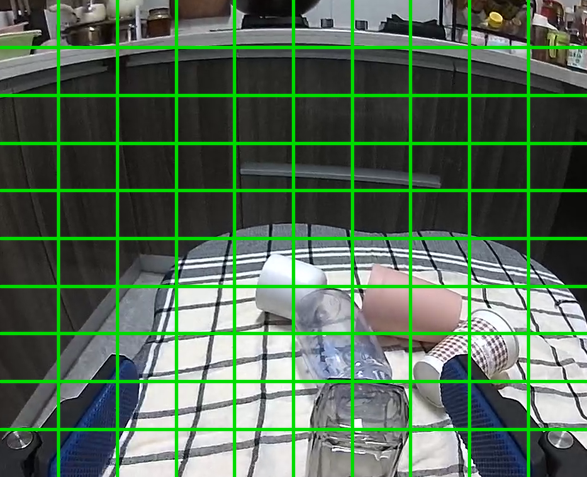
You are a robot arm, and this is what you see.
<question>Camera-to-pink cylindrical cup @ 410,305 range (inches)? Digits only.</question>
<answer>15.2</answer>
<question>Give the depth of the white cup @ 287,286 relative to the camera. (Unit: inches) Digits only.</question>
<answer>16.2</answer>
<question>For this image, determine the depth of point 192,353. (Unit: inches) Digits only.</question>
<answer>15.3</answer>
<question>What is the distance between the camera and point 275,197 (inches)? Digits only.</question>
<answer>46.0</answer>
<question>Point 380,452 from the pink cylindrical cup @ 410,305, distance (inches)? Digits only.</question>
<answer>7.9</answer>
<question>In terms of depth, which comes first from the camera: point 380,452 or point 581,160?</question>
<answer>point 380,452</answer>
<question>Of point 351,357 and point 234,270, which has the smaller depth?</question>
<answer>point 351,357</answer>
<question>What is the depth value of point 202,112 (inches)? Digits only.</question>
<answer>41.9</answer>
